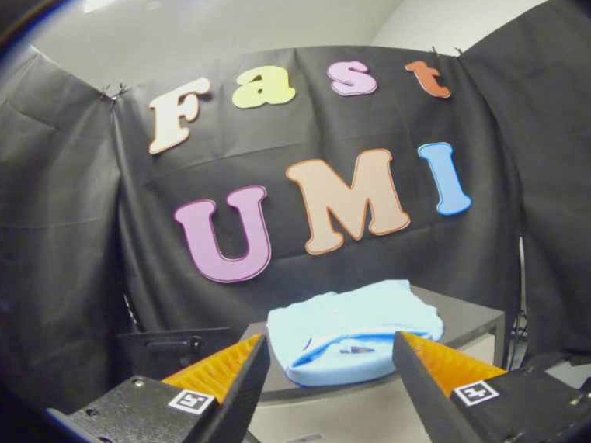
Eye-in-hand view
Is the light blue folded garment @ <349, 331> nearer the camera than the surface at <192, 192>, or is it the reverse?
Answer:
the light blue folded garment @ <349, 331>
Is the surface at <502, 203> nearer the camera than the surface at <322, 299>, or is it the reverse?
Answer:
the surface at <322, 299>
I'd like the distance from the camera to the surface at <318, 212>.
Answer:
~27.5 inches
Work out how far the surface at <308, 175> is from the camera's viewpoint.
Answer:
~28.0 inches
